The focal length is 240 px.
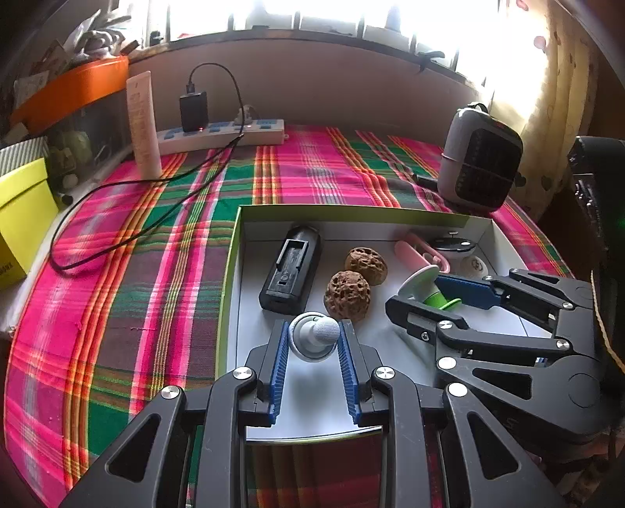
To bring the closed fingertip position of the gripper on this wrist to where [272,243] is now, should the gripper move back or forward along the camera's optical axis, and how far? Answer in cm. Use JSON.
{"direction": "forward", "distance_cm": 5.6}

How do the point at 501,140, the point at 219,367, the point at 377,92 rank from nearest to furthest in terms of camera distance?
the point at 219,367
the point at 501,140
the point at 377,92

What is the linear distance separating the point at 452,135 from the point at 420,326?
24.4 cm

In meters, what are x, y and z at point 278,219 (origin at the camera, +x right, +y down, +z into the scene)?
(-0.025, -0.034, 0.172)

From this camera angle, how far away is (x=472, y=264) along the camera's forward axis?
17.0 cm

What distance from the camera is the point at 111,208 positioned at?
0.682 ft

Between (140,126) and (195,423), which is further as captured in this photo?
(140,126)

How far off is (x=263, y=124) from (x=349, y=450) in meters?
0.409

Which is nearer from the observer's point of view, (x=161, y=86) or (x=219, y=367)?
(x=219, y=367)

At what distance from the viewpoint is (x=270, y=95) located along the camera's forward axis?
0.409m

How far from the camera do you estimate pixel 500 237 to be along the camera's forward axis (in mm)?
183

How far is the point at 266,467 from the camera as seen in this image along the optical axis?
0.087 m

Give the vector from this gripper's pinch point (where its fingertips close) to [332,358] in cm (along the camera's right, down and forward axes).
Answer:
(1.2, 1.8, 0.1)

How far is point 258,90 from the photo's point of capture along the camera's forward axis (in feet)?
1.296

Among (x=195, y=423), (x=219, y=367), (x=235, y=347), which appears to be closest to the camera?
(x=195, y=423)

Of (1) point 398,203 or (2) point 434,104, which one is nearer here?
(1) point 398,203

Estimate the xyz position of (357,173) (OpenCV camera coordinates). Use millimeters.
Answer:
(58, -117, 288)

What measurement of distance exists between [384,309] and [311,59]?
504 millimetres

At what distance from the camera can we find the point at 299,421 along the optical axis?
10.5cm

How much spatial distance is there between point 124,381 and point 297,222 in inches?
6.49

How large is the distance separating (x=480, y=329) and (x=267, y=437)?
167 mm

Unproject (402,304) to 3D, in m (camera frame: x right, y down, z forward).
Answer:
(0.052, 0.023, 0.133)

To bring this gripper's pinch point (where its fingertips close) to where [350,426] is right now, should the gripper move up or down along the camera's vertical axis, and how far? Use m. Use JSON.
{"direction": "down", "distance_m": 0.049}

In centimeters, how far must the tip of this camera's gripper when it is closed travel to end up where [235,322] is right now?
4.4

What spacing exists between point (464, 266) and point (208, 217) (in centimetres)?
22.9

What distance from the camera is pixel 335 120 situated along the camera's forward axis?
18.44 inches

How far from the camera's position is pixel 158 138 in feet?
1.004
